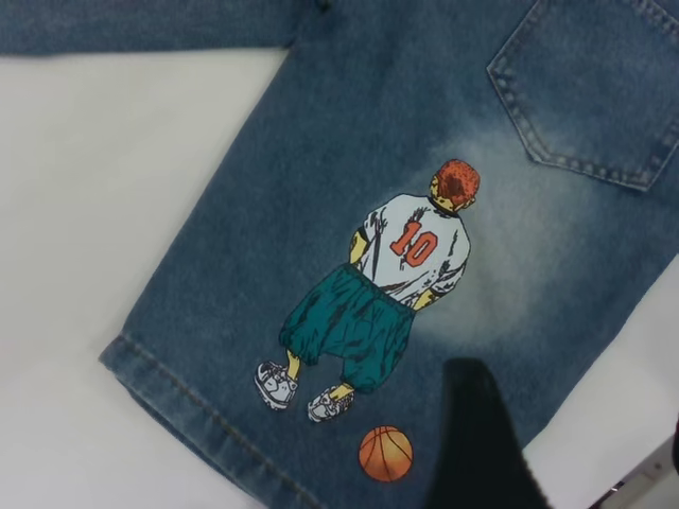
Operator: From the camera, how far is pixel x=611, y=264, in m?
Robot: 0.378 meters or so.
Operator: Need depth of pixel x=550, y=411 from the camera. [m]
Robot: 0.357 meters.
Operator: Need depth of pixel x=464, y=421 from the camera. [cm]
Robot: Roughly 10.1 centimeters from the viewpoint.
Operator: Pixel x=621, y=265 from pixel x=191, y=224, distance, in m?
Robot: I'd say 0.246 meters.
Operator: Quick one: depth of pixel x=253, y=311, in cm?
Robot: It's 35.3 centimeters away.
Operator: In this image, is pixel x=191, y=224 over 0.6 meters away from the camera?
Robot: no
